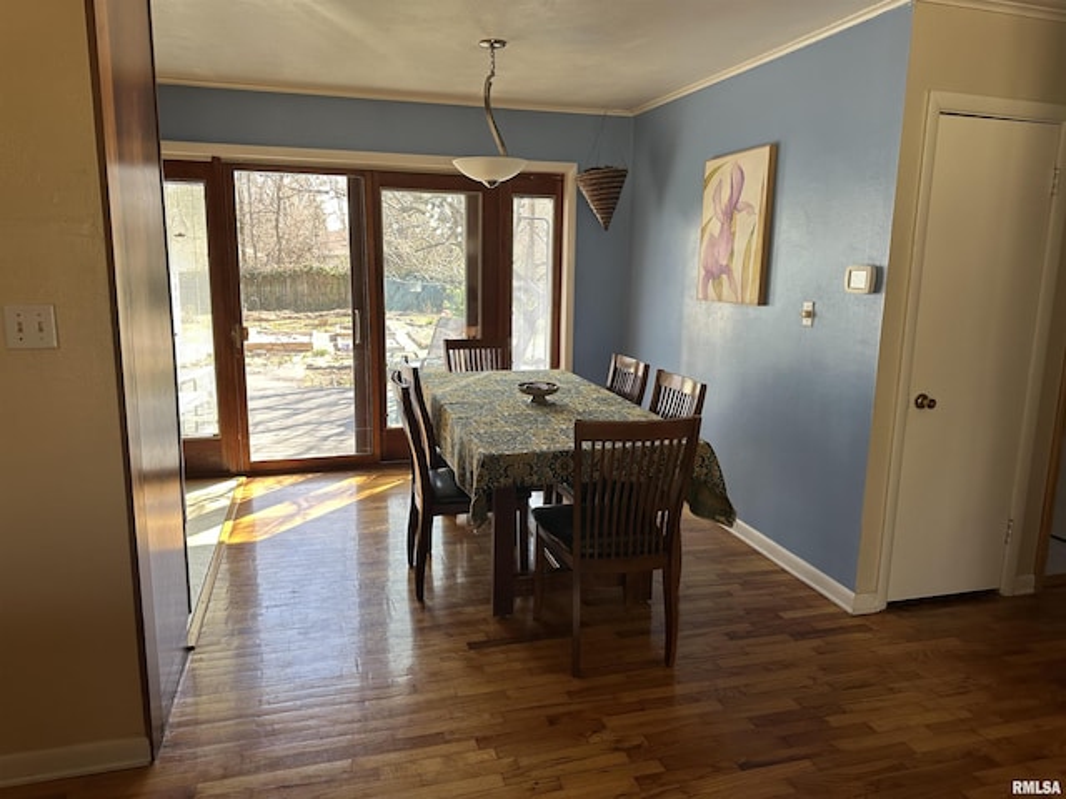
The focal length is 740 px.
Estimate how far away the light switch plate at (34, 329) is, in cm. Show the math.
Edges: (4, 325), (56, 325)
True size ≈ 13.7 cm
Size in pixels = 56 - 4 = 52 px
Distance = focal length × true size / size in pixels = 740 × 13.7 / 52 = 195.0 cm
